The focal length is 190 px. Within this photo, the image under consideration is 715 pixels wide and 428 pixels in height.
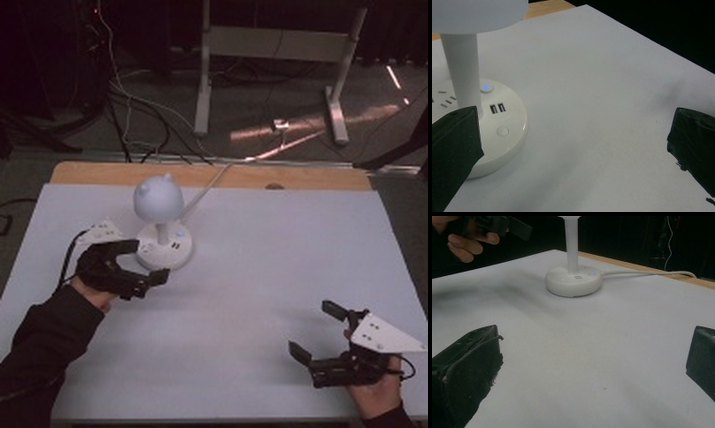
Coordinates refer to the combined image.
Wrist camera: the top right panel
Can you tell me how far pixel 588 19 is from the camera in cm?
50.8

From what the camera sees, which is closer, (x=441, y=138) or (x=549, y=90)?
(x=441, y=138)

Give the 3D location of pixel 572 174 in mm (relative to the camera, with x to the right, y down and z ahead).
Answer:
(-2, 75, 210)

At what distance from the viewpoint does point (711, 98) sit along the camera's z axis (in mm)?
413

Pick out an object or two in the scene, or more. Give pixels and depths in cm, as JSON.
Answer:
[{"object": "lit blue button", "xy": [485, 87], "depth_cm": 21.2}, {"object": "upright stem", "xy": [463, 75], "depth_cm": 14.1}]

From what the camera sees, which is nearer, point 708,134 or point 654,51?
point 708,134

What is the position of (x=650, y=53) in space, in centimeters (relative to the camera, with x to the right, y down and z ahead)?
(18.3, -12.6, 47.6)

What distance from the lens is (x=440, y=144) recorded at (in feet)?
0.193

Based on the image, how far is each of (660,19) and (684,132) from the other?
66.5cm

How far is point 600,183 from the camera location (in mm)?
214

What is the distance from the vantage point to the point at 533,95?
27.1 centimetres

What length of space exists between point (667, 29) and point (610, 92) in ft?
1.448

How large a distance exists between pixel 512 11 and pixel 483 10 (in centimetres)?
1.7

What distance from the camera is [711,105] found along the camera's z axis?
15.54 inches

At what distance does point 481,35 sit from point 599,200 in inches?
12.75

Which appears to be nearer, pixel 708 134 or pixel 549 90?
pixel 708 134

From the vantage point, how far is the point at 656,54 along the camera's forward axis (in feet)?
1.588

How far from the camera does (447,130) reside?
0.206 feet
